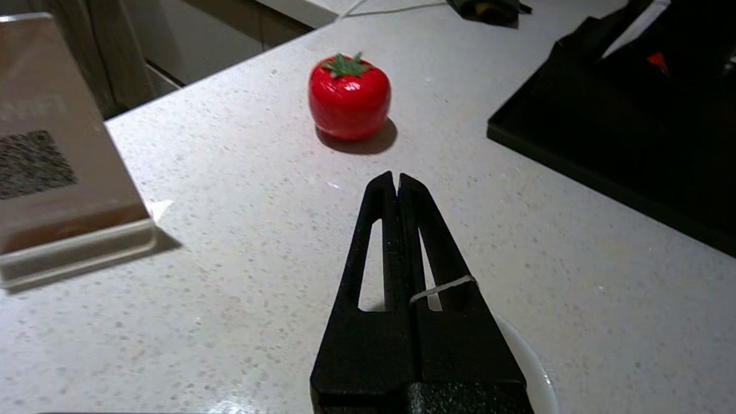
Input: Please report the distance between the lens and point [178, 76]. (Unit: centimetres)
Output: 105.6 cm
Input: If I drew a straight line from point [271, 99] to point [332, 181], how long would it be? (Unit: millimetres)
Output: 135 mm
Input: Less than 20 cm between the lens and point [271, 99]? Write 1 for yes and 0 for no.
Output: 0
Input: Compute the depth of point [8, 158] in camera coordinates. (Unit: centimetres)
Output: 22.3 cm
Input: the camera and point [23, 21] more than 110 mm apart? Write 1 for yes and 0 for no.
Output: 1
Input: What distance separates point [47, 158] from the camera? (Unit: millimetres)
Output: 232 mm
